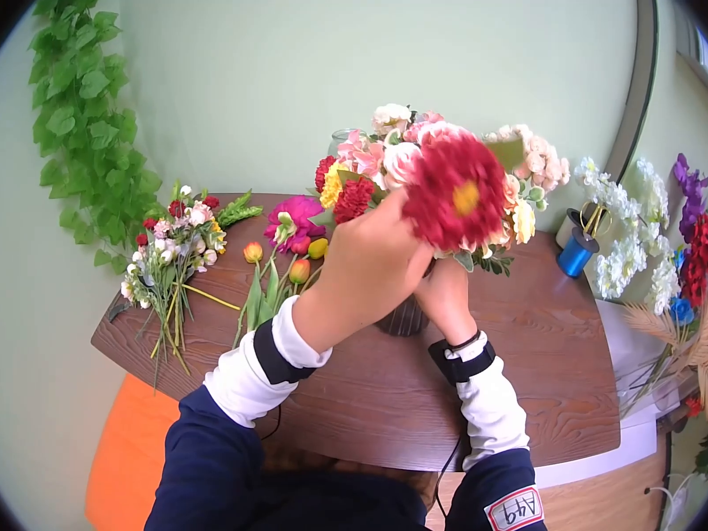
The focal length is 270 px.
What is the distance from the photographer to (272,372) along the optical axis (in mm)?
210

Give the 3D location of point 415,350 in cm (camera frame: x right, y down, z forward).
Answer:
(10.1, 14.0, 42.5)

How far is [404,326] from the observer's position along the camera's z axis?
41.4 centimetres

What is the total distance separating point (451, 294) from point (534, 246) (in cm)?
50.6

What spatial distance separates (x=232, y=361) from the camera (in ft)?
0.73

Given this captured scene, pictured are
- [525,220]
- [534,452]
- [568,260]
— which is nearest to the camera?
[525,220]

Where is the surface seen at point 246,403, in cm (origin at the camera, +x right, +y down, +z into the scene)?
(-10.1, 12.9, 21.8)

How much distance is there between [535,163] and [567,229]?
320 mm

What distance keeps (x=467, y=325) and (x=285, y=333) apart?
21.5 cm

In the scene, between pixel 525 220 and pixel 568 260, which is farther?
pixel 568 260

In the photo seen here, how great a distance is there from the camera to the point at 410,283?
0.20m

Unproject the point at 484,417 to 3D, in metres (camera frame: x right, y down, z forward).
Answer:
(0.160, 0.185, 0.268)

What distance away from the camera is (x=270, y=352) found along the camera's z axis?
0.21m

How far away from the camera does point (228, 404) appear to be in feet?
0.71

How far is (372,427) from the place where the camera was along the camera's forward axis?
0.35 metres

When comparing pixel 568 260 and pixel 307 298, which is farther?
pixel 568 260

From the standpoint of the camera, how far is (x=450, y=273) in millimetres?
314

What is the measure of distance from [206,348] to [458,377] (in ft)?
1.38

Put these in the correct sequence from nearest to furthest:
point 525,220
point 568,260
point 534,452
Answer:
1. point 525,220
2. point 534,452
3. point 568,260

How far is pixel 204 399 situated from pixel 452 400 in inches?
13.44

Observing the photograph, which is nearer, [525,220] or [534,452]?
[525,220]

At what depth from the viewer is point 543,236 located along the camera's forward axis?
65.1 centimetres

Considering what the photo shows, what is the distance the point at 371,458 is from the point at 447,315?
23.3 centimetres
